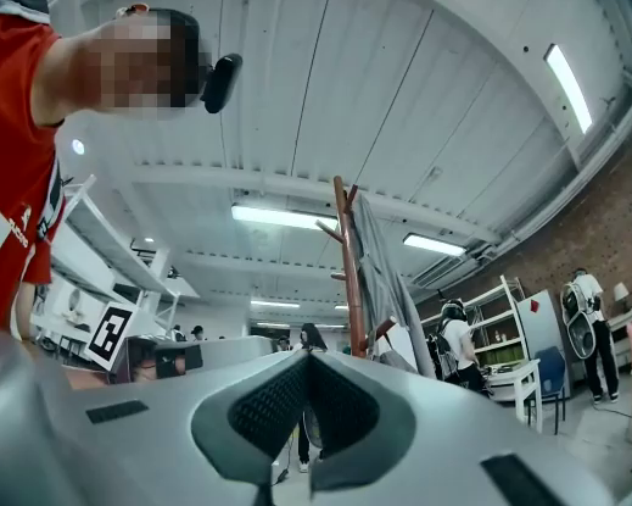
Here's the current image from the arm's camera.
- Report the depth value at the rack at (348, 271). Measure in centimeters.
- 45.9 centimeters
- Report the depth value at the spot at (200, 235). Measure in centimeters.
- 277.0 centimeters
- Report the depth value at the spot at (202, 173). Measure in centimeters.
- 171.9 centimeters
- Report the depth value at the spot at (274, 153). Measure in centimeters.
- 171.0 centimeters
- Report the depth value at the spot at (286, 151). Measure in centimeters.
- 170.5 centimeters
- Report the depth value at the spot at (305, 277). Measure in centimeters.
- 373.8 centimeters
